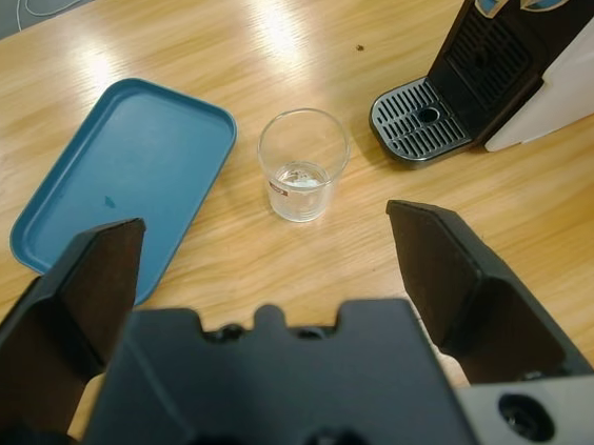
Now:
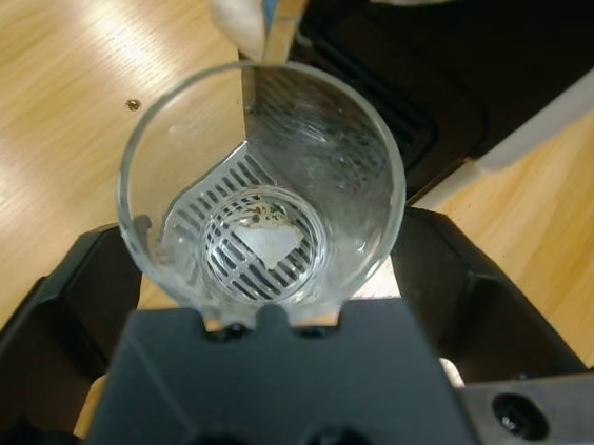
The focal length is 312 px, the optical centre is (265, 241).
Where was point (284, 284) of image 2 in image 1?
[426, 147]
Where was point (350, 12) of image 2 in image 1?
[509, 12]
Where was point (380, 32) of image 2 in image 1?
[517, 20]
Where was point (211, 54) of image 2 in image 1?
[412, 31]
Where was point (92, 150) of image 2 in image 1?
[332, 66]
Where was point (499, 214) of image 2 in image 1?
[565, 164]
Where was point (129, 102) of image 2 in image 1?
[358, 46]
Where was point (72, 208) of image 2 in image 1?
[316, 92]
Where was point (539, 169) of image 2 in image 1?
out of view
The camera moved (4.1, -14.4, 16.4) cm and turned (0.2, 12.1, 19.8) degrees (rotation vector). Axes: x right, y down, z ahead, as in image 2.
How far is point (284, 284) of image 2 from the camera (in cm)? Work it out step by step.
Same point in image 1: (426, 147)
Lens distortion: small
Corrected for the turn = (426, 147) rotated by (-0.2, -12.1, -19.8) degrees = (314, 120)
Parallax in y = 120 - 284 = -164 px
Pixels from centre = 120 - 241 = -121 px
Depth = (focal length * move down - pixels from centre * move ahead) / parallax = (312 * (-14.4) - (-121) * 16.4) / (-164) = (-4492.8 - (-1984.4)) / (-164) = -2508.4 / (-164) = 15.3 cm
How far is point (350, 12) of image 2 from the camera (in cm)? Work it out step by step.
Same point in image 1: (509, 12)
Lens distortion: too large to triangulate
Estimated depth ~ 6.5 cm
